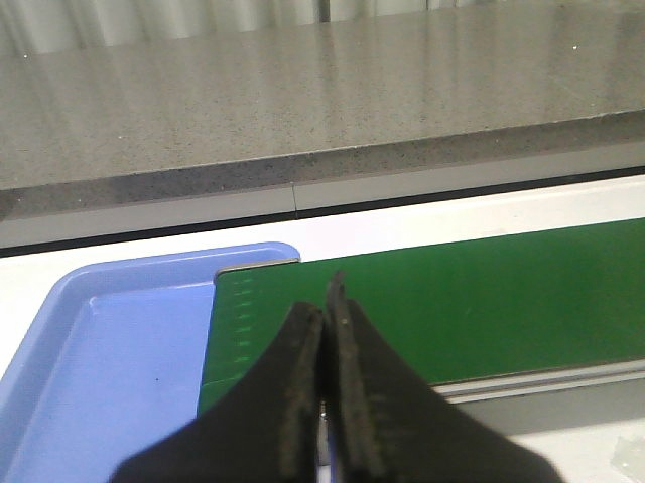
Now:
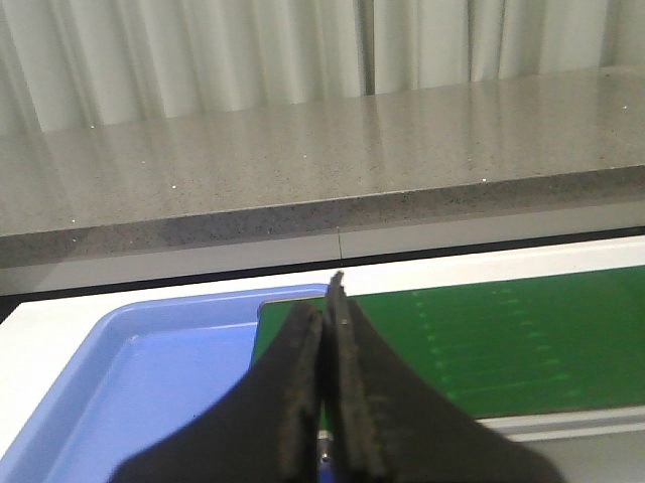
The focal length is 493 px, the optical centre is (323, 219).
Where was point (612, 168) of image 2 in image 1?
[555, 122]
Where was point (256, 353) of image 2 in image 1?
[216, 321]
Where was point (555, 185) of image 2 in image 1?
[501, 139]
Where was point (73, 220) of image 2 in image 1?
[15, 178]
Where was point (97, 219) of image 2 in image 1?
[41, 177]
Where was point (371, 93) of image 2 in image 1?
[326, 19]
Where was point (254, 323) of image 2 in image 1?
[209, 283]
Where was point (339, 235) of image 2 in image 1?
[292, 189]
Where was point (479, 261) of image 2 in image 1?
[427, 211]
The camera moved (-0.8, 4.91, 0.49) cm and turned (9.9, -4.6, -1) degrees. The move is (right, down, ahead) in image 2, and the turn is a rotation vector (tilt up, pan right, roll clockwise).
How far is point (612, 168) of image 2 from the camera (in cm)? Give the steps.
Same point in image 1: (555, 122)
Lens distortion: small
With the camera's turn undone = (555, 122) rotated by (-9.9, 4.6, 1) degrees = (601, 211)
Shift in y = 211 - 168 = 43 px
Pixels from centre = 211 - 219 = -8 px
Depth = (focal length * move down - pixels from centre * move ahead) / shift = (493 * 4.91 - (-8) * 0.49) / 43 = (2420.63 - (-3.92)) / 43 = 2424.55 / 43 = 56.4 cm
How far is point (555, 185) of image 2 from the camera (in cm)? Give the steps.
Same point in image 1: (501, 139)
Lens distortion: small
With the camera's turn undone = (501, 139) rotated by (-9.9, 4.6, 1) degrees = (545, 227)
Shift in y = 227 - 185 = 42 px
Pixels from centre = 227 - 219 = 8 px
Depth = (focal length * move down - pixels from centre * move ahead) / shift = (493 * 4.91 - 8 * 0.49) / 42 = (2420.63 - 3.92) / 42 = 2416.71 / 42 = 57.5 cm
